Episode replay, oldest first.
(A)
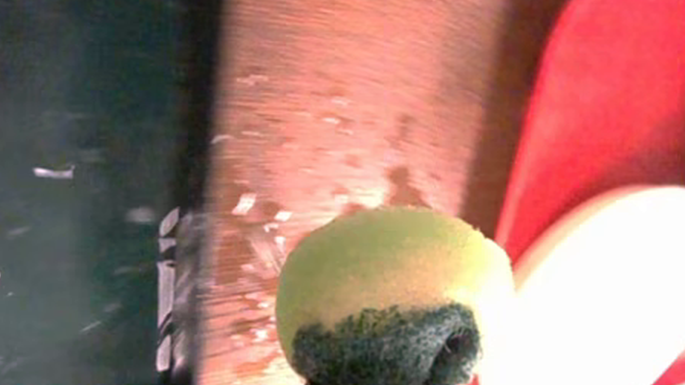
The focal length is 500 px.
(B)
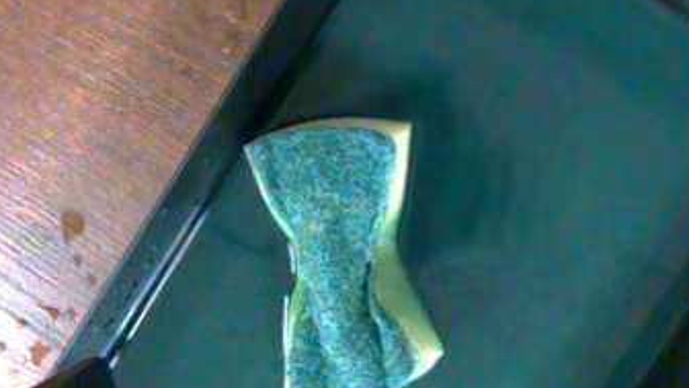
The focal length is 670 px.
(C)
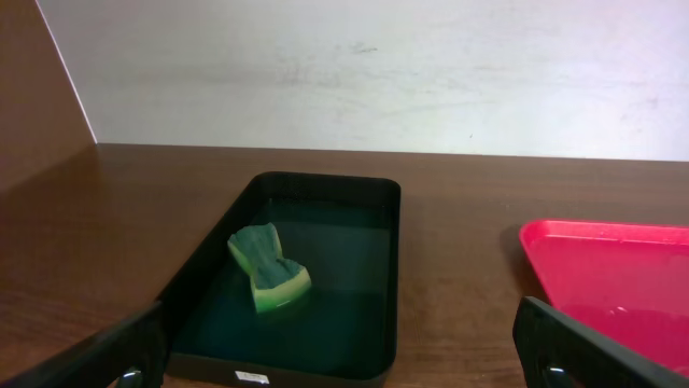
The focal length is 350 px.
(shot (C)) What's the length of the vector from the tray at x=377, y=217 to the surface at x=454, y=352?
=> Around 19.7 centimetres, point to point.
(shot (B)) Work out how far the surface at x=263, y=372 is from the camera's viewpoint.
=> The camera is 25.8 centimetres from the surface at x=263, y=372.
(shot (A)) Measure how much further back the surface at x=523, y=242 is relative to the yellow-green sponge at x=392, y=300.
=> Looks like 18.6 centimetres.
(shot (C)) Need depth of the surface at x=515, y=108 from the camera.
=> 56.3 centimetres, roughly.
